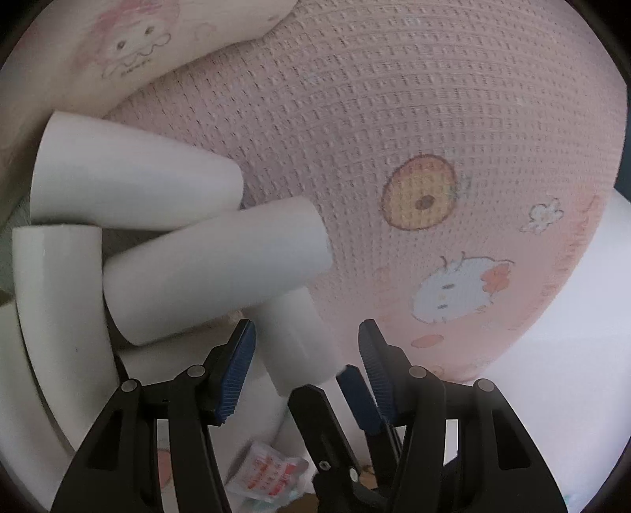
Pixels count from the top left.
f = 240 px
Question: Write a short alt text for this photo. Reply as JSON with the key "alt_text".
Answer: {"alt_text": "Black gripper jaws above a pile of white cylindrical pieces beside a pink textured cloth with cartoon prints"}

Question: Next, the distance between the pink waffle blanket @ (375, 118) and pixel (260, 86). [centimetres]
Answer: 6.8 centimeters or so.

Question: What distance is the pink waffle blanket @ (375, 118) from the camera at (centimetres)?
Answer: It's roughly 12.1 centimeters from the lens.

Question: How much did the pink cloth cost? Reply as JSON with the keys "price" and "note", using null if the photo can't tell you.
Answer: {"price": null, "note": "The photo doesn't show what the cloth cost, so I can't tell."}

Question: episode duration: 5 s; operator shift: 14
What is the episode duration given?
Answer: 5 s

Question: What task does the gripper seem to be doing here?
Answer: Picking up or sorting items from a pile

